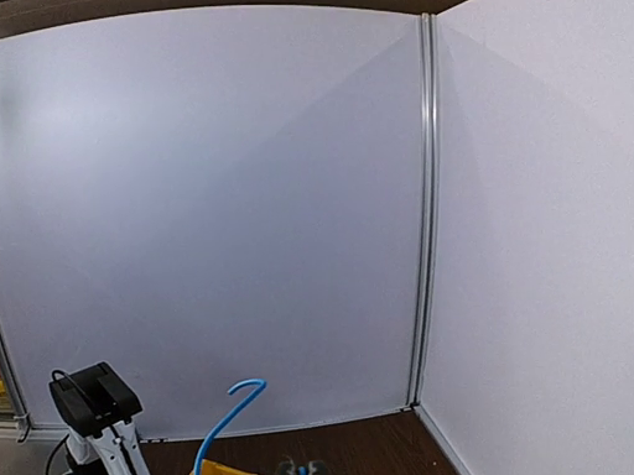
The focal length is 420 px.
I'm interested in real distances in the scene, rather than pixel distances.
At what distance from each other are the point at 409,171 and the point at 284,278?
35.9cm

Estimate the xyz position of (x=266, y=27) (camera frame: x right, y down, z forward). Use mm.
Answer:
(-95, -418, 763)

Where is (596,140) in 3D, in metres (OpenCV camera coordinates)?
(0.365, -0.130, 0.457)

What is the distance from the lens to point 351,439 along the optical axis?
2.905 feet

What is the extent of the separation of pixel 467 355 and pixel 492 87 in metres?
0.52

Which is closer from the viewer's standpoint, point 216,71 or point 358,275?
point 216,71

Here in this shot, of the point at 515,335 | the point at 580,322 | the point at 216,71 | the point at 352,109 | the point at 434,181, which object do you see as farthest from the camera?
the point at 434,181

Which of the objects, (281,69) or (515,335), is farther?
(281,69)

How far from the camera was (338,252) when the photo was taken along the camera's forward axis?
0.91 meters

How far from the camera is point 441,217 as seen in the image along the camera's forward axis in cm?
89.3

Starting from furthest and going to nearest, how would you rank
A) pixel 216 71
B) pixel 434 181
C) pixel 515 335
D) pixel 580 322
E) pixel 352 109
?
pixel 434 181 > pixel 352 109 > pixel 216 71 > pixel 515 335 > pixel 580 322

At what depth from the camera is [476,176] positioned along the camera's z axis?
2.458 ft

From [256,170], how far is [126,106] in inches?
11.47

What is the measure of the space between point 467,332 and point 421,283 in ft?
0.62

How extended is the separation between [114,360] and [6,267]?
1.065 ft

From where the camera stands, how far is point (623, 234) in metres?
0.43

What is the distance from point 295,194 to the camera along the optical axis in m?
0.85

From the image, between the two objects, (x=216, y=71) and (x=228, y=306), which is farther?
(x=228, y=306)

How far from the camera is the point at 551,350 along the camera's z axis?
560 mm

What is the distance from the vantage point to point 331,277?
91.7cm

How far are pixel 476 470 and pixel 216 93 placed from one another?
0.93 m

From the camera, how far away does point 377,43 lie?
32.21 inches

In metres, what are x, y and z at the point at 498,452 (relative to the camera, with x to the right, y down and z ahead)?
(0.349, 0.400, 0.674)
